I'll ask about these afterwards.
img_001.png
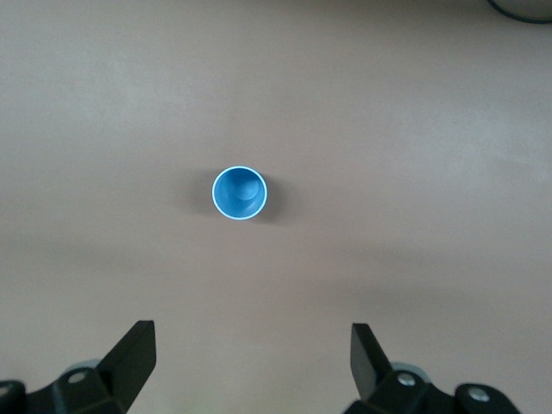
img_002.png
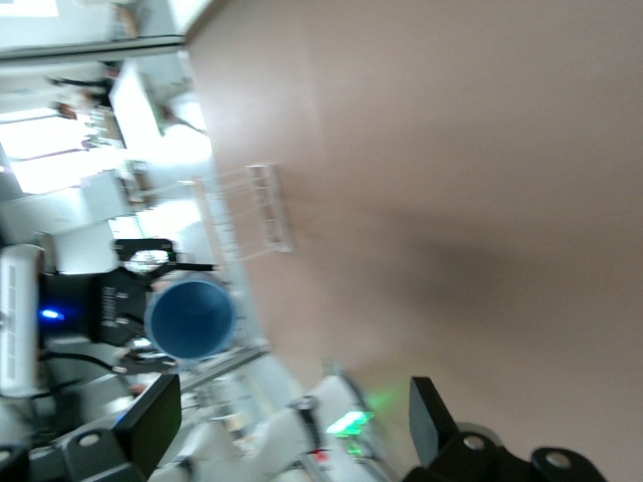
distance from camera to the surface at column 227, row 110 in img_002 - 1057 millimetres
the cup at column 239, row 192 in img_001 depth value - 582 millimetres
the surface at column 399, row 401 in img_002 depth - 787 millimetres
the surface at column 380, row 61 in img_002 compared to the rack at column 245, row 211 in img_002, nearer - the surface at column 380, row 61 in img_002
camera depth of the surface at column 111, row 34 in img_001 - 540 millimetres
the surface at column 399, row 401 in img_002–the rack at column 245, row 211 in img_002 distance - 724 millimetres
